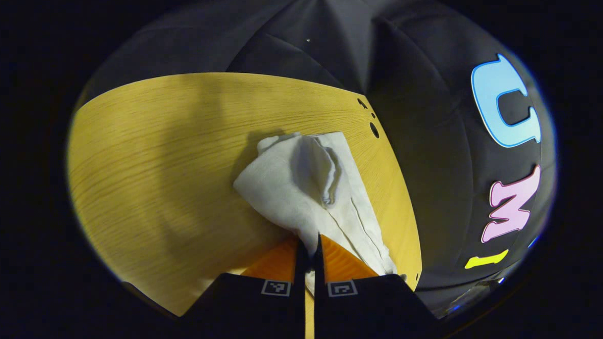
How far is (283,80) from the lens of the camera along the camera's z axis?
0.20m

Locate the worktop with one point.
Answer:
(163,149)

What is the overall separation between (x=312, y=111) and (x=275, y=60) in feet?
1.34

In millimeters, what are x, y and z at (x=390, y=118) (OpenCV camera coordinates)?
(323, -213, 510)

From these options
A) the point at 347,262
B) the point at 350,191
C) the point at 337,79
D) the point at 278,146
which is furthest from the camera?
the point at 337,79

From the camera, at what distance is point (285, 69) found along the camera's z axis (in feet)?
1.57

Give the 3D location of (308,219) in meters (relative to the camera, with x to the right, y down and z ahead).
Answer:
(0.005, 0.048, 0.130)

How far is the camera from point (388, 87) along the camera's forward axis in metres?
0.44

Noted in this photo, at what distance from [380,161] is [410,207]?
0.36 metres

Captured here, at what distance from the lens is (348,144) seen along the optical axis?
0.889ft

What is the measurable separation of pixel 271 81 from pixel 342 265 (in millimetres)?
226

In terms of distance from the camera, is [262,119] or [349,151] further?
[349,151]

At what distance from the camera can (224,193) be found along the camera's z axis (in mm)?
107

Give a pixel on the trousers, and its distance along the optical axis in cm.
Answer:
[311, 184], 15.5 cm

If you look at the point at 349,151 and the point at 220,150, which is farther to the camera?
the point at 349,151

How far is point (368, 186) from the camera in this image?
28.2 centimetres

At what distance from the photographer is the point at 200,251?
3.12 inches

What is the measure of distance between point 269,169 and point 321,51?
55.4 centimetres

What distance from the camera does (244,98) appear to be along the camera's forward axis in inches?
5.62
